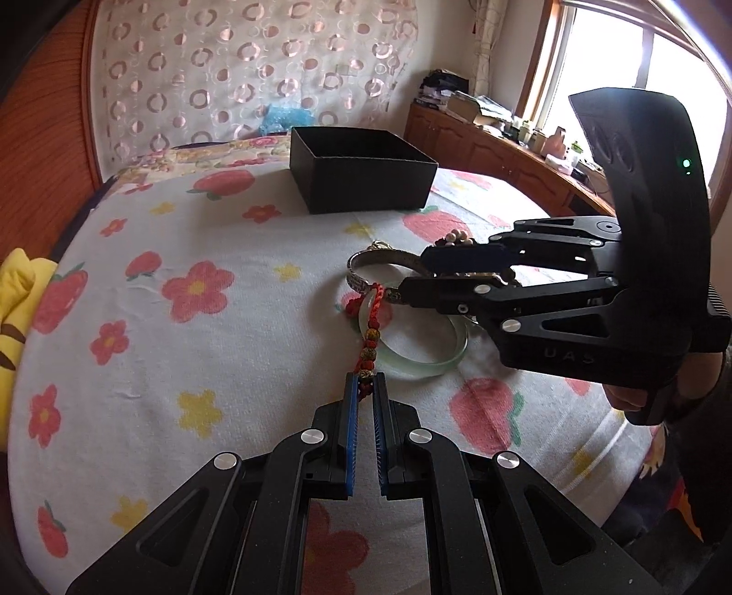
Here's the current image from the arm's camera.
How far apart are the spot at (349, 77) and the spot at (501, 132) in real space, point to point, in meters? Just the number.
1.141

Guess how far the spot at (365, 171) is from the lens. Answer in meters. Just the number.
0.230

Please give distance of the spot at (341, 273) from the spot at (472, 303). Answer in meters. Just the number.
0.106

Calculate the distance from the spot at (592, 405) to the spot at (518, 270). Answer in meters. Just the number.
0.149

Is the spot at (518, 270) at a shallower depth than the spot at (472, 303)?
no

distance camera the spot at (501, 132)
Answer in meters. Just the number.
1.373

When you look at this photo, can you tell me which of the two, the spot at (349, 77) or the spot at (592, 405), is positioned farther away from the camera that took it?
spot at (349, 77)

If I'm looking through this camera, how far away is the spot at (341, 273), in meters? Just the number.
0.201

